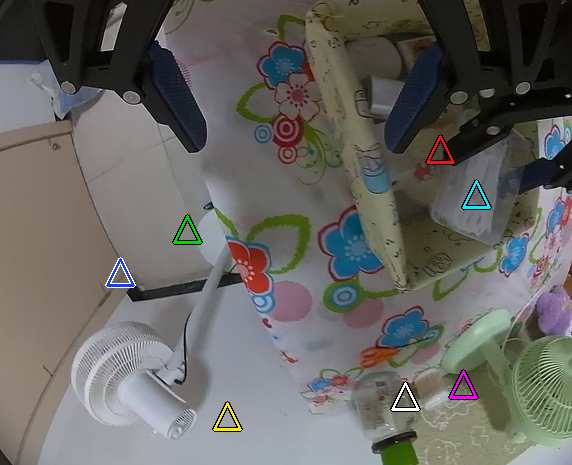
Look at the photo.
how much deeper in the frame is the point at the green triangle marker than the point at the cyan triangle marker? The difference in camera distance, the point at the green triangle marker minus the point at the cyan triangle marker, is 91 cm.
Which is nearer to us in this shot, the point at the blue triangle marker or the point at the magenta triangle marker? When the point at the blue triangle marker and the point at the magenta triangle marker are compared by distance to the camera, the closer is the point at the magenta triangle marker.
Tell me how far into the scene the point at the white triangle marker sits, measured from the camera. The estimated depth of the point at the white triangle marker from the camera is 31 cm.
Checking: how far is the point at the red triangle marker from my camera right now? From where the picture was taken, the point at the red triangle marker is about 18 cm away.
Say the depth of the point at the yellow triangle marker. The image puts the point at the yellow triangle marker at a depth of 48 cm.
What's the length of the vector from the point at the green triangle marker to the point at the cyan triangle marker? In the real scene, the point at the green triangle marker and the point at the cyan triangle marker are separated by 106 cm, point to point.
